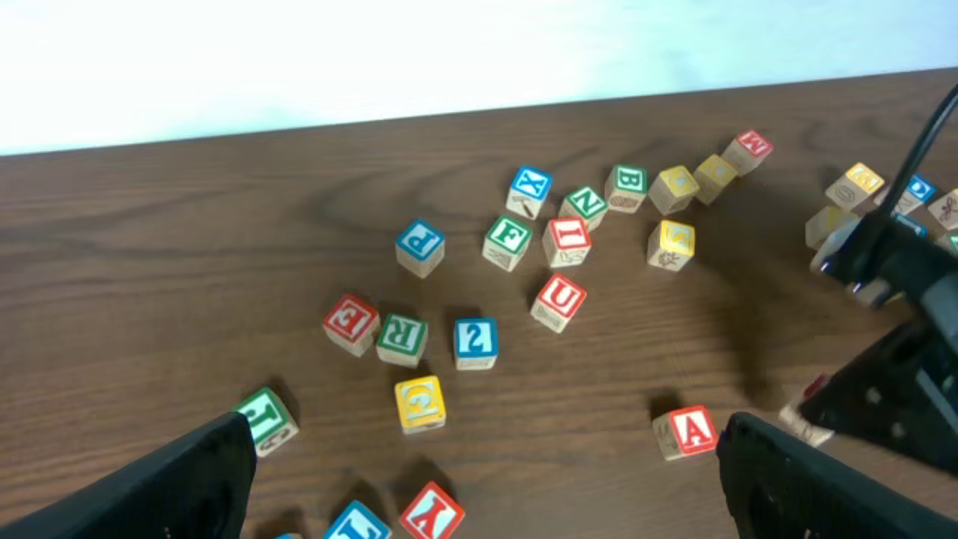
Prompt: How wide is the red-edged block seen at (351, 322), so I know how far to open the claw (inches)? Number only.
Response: 1.4

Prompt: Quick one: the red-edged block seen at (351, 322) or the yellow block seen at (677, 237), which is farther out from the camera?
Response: yellow block

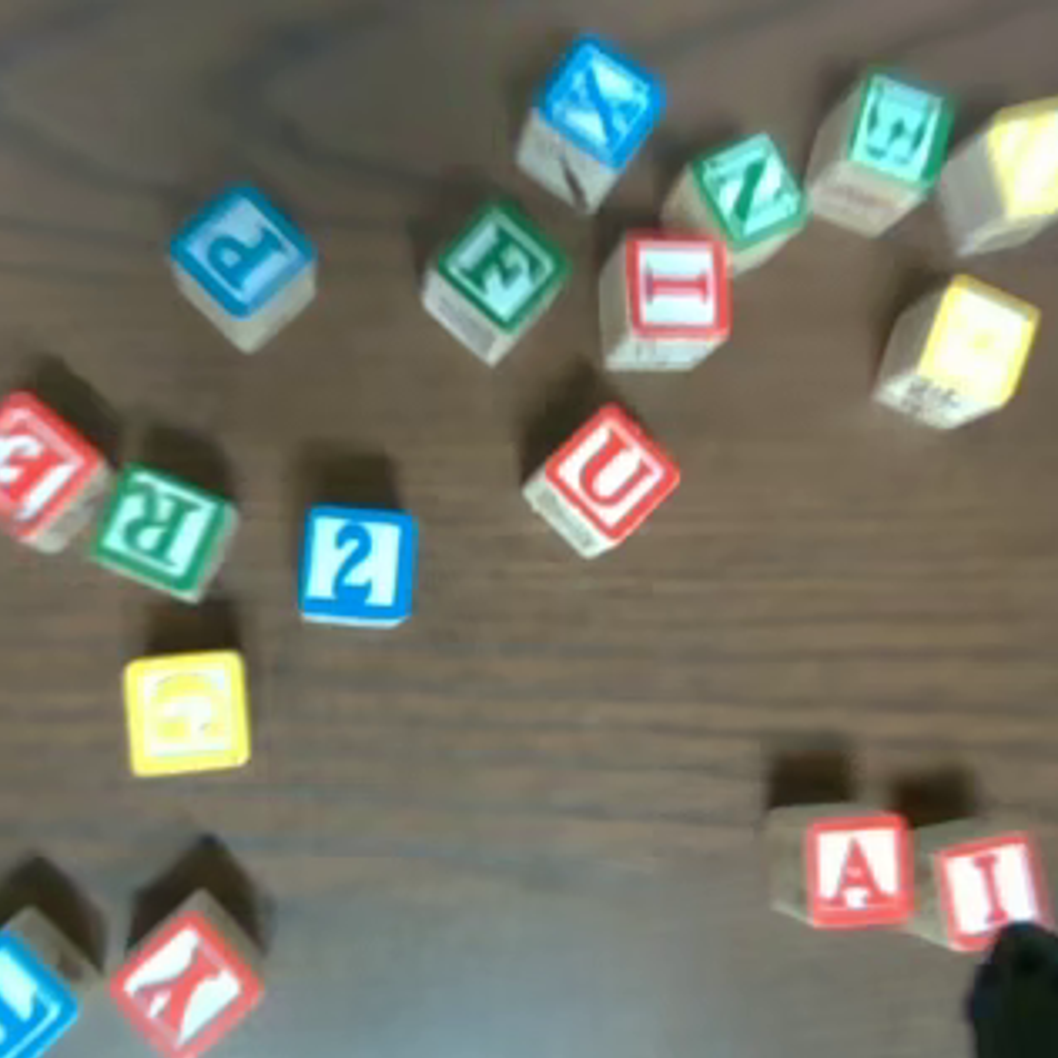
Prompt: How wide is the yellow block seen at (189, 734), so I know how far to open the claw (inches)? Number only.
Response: 1.2

